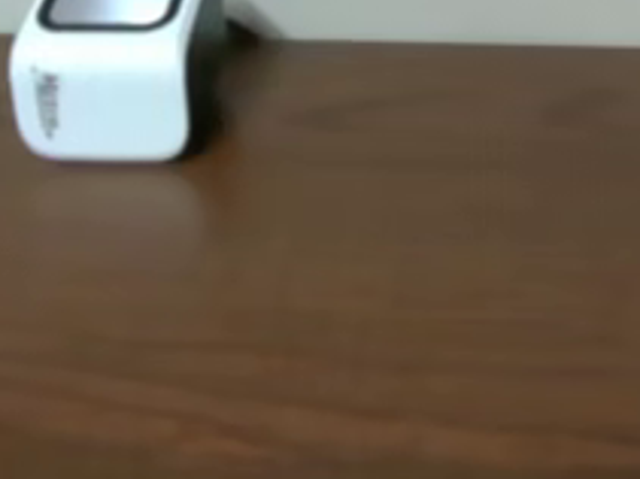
How far apart are the spot at [204, 453] and the spot at [617, 341] in real space, point to point?
A) 102 millimeters
B) 156 millimeters
B) 156 millimeters
Tell me how far into the scene the spot at [359, 374] sits, measured from the camera.
A) 518 millimeters
B) 364 millimeters
B) 364 millimeters
Compared with the spot at [313, 147], is the spot at [204, 453] closer to the camera?
A) No
B) Yes
B) Yes
Camera distance of the spot at [508, 316]?
A) 811 millimeters
B) 264 millimeters
C) 558 millimeters
D) 384 millimeters
D) 384 millimeters
hey which is further back, the spot at [426, 122] or the spot at [592, 447]
A) the spot at [426, 122]
B) the spot at [592, 447]
A) the spot at [426, 122]
